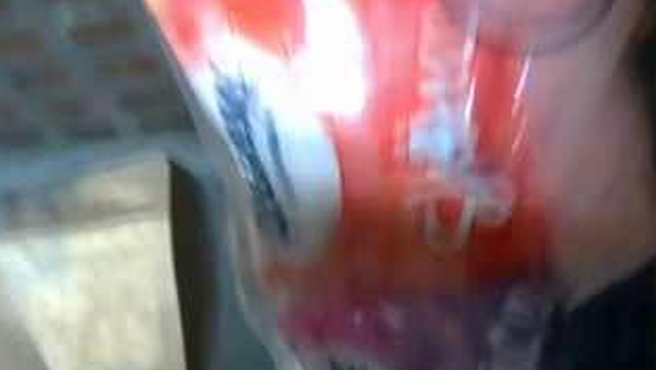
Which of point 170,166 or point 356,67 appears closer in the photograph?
point 356,67

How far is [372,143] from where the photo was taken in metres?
0.110

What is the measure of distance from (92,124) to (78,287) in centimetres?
8.0

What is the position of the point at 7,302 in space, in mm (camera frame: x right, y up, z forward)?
(-161, -58, 324)

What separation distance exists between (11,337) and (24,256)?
41 millimetres

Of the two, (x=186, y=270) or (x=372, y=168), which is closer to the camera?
(x=372, y=168)

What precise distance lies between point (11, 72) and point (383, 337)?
22.7 cm

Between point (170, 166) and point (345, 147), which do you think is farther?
point (170, 166)

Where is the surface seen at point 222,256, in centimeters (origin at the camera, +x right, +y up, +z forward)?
(-5.2, -3.5, 32.7)

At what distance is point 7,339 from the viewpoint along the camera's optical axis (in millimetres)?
319

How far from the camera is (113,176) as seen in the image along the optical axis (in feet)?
1.102

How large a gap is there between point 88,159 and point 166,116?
0.152 feet

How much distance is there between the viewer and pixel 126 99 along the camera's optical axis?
0.314 m

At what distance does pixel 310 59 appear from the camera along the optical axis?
0.105 meters

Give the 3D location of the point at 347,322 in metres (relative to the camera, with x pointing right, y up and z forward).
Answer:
(0.003, -0.024, 0.116)

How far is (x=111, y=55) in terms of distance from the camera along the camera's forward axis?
0.287 meters

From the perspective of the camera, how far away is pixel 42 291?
1.061 ft

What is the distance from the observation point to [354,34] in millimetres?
105

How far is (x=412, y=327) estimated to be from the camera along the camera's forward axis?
0.117m

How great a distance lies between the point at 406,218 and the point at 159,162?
246 mm
